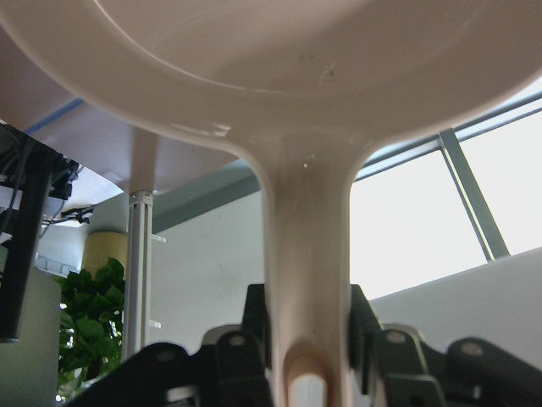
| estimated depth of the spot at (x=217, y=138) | 15 centimeters |
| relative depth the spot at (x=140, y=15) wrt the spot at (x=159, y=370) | 8 centimeters |
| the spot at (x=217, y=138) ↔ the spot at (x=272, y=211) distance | 3 centimeters |
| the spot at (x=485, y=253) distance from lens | 175 centimeters |
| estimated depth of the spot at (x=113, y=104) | 14 centimeters |
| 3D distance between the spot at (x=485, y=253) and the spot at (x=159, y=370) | 192 centimeters |
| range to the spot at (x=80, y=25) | 16 centimeters |
